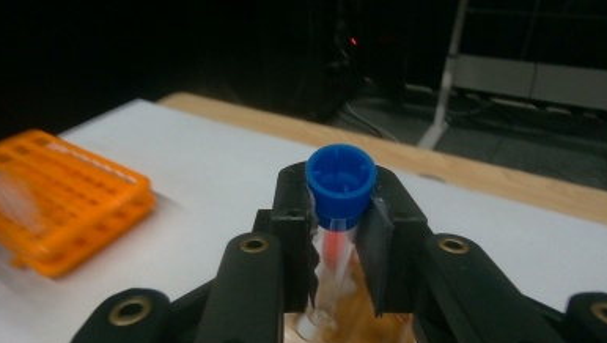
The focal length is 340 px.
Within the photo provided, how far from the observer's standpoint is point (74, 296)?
0.301 m

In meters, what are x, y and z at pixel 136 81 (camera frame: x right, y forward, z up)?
(-0.643, 1.303, 0.347)

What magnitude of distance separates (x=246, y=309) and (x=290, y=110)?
172.2 cm

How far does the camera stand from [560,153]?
5.135 ft

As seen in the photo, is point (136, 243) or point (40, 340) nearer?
point (40, 340)

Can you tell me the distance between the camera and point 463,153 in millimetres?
1595

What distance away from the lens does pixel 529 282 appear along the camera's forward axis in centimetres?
29.5

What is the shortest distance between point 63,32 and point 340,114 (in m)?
1.350

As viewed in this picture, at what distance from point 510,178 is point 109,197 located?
0.479 meters

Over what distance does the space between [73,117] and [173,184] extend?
0.921 m

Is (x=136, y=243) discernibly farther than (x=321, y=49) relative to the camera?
No

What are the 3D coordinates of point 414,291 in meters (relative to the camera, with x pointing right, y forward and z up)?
(0.025, 0.077, -0.027)

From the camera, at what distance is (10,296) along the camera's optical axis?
30.3 centimetres

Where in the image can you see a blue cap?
[340, 192]

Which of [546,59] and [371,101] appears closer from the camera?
[546,59]

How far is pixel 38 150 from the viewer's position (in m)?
0.428

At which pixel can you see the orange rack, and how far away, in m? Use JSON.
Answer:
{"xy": [52, 200], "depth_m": 0.342}

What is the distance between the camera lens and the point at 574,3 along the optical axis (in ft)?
4.770

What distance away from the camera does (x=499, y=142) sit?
1.660 meters
